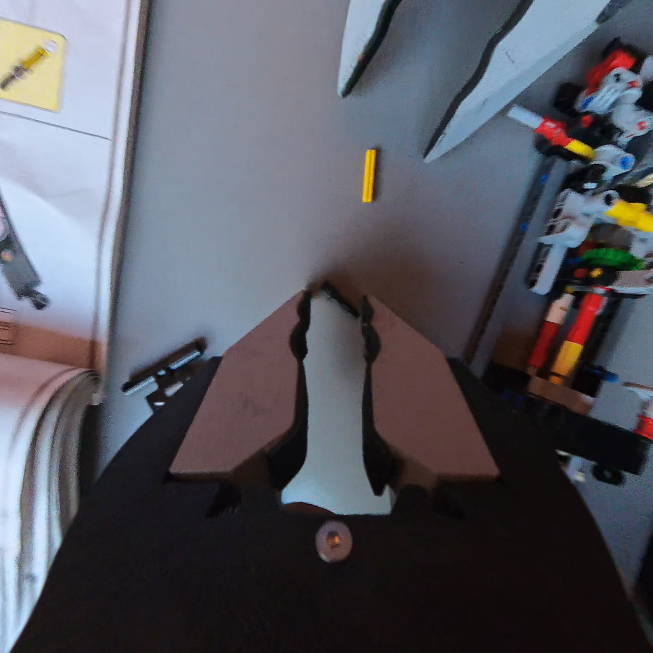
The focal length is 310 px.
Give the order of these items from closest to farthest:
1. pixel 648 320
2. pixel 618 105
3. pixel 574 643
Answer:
pixel 574 643 < pixel 618 105 < pixel 648 320

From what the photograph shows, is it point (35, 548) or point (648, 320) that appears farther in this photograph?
point (648, 320)

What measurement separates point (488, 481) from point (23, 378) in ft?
0.54

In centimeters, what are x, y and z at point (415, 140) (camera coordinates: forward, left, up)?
(14.8, -4.4, 9.1)

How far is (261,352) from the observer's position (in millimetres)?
97

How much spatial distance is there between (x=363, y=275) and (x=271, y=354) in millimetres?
77

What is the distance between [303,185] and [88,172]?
3.64 inches

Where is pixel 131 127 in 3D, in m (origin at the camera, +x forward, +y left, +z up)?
(0.139, 0.085, 0.088)

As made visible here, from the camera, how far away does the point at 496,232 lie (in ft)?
0.52

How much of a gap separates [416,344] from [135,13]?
17.6 centimetres

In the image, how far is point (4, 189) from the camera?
0.14m

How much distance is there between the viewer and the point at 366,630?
41 mm

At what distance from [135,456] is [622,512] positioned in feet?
0.87

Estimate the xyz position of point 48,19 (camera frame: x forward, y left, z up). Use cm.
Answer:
(12.9, 11.2, 12.4)

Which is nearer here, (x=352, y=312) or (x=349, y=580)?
(x=349, y=580)

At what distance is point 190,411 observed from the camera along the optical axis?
78 millimetres

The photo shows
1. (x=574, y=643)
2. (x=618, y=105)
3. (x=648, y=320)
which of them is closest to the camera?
(x=574, y=643)

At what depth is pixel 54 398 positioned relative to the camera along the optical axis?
0.414ft

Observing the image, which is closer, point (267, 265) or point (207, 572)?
point (207, 572)

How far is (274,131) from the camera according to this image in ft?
0.47

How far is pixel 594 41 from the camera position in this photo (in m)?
0.15

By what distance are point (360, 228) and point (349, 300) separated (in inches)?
1.41

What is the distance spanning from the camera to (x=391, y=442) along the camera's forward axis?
6.9 cm
